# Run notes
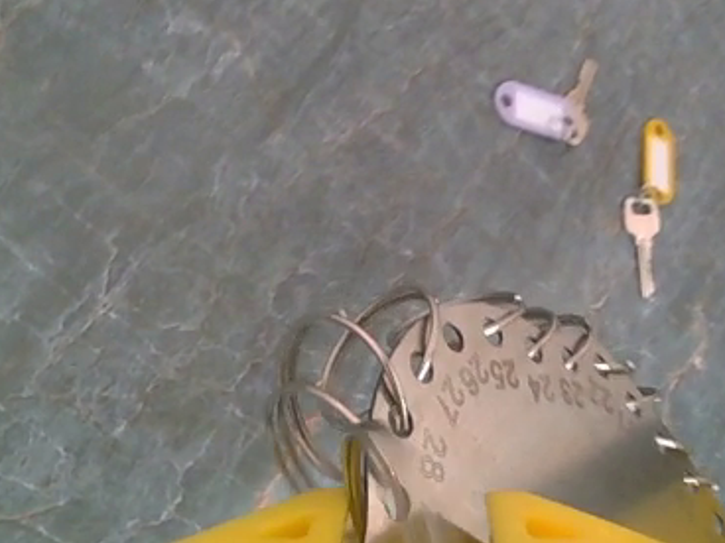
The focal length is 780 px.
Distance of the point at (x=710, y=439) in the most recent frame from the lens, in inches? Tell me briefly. 15.9 in from the camera.
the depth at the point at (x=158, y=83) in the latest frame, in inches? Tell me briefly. Estimated at 10.9 in.
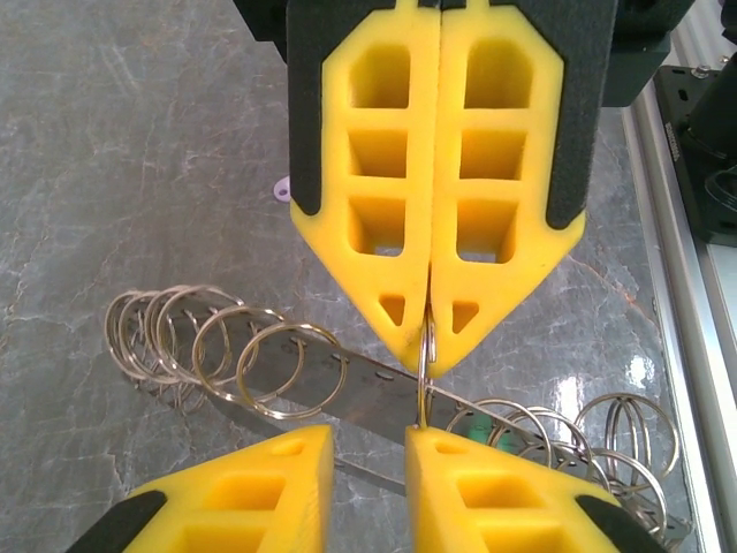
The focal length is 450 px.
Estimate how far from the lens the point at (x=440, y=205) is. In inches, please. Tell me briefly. Approximately 3.1 in.
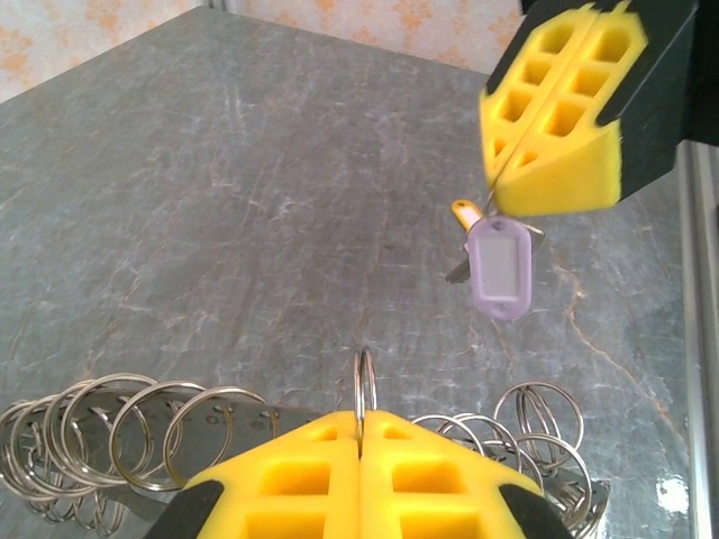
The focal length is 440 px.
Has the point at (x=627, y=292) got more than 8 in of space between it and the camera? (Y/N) Y
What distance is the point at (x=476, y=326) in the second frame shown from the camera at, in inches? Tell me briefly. Maybe 3.2 in.
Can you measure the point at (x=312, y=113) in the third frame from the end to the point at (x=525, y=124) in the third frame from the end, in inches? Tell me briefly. That's roughly 4.4 in.
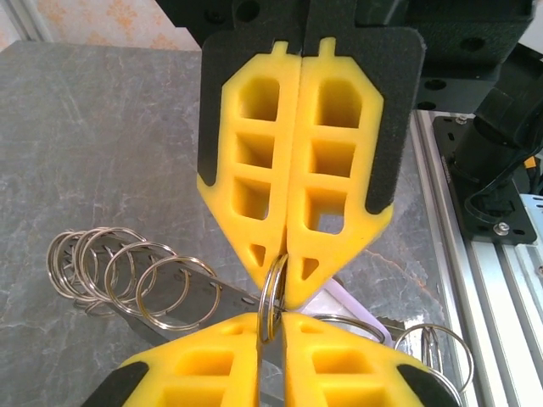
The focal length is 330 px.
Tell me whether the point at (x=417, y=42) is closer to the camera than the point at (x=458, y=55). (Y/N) Y
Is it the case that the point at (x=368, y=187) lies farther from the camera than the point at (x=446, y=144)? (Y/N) N
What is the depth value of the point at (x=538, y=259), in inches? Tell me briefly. The point at (x=538, y=259) sits about 12.8 in away.
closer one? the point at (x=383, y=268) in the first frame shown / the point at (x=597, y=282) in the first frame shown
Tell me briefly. the point at (x=383, y=268) in the first frame shown
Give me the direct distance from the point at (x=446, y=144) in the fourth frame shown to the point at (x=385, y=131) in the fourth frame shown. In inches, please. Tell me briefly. approx 16.1 in
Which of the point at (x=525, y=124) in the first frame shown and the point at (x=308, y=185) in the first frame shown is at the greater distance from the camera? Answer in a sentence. The point at (x=525, y=124) in the first frame shown is the farther one.
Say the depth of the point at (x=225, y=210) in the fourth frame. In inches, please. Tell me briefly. It's roughly 3.6 in from the lens.
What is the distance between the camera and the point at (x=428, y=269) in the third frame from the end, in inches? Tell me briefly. I'd estimate 3.2 in.
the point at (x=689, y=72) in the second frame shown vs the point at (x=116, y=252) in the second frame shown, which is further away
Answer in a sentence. The point at (x=689, y=72) in the second frame shown is the more distant one.
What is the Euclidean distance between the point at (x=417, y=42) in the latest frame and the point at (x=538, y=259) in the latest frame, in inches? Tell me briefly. 14.1 in or so.
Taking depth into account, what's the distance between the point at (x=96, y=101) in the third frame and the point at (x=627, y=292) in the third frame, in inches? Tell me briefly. Around 22.6 in.
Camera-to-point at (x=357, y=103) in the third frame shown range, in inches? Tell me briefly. It's about 20.5 in away.
